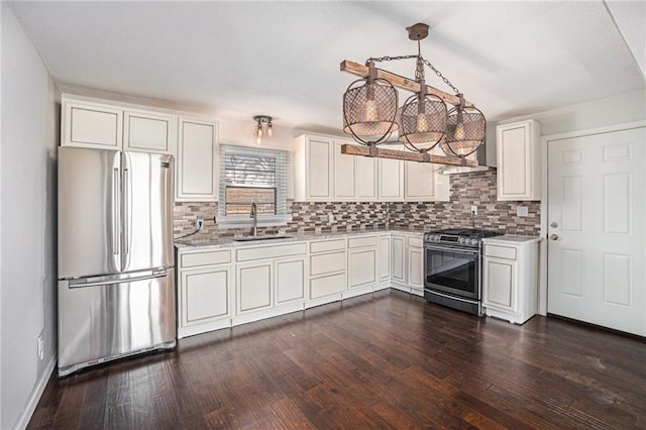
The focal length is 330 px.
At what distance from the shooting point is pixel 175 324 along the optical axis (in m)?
3.02

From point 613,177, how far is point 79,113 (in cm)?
512

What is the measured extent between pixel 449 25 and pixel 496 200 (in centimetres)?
282

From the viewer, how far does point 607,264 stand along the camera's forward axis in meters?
3.41

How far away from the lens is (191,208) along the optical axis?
371 cm

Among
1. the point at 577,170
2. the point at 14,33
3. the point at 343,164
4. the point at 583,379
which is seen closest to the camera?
the point at 14,33

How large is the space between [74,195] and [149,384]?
61.1 inches

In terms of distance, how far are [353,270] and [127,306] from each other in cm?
271

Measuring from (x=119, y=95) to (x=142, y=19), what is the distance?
1621 mm

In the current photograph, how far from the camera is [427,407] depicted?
2096 millimetres

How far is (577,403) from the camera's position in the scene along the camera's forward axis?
212 cm

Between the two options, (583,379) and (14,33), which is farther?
(583,379)

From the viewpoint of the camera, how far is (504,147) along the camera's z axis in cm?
390

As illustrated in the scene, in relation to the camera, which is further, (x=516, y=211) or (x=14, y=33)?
(x=516, y=211)

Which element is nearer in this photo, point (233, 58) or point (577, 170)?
point (233, 58)

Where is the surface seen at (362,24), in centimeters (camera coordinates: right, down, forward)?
(24, -116, 200)

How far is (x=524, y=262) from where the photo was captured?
3.54 m

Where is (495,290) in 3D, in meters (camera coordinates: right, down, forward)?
(1.96, 0.86, 3.72)

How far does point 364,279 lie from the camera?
464 centimetres

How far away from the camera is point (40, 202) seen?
236 centimetres

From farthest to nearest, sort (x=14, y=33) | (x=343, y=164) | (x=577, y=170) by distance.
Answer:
1. (x=343, y=164)
2. (x=577, y=170)
3. (x=14, y=33)

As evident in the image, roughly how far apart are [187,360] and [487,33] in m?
3.31

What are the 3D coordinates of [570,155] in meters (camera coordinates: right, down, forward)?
(2.75, -0.65, 3.62)
